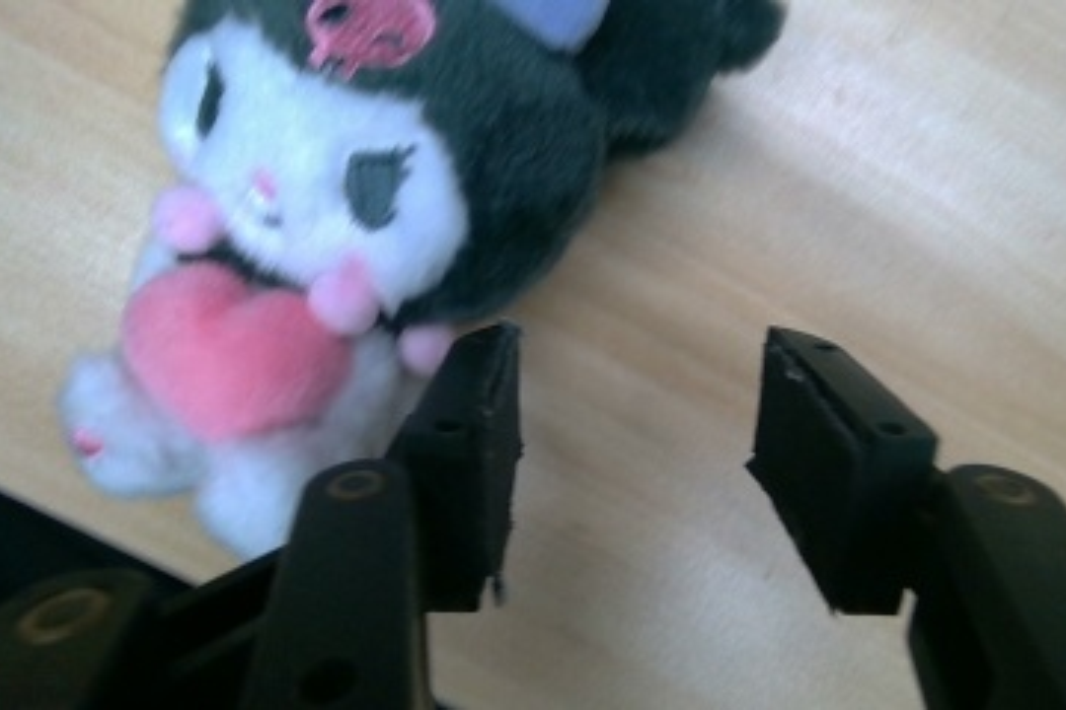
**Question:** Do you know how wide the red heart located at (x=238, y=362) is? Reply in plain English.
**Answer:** About 28 mm.

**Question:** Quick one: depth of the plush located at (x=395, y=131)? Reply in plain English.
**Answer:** Looks like 87 mm.

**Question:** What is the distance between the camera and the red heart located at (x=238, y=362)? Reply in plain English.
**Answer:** About 90 mm.

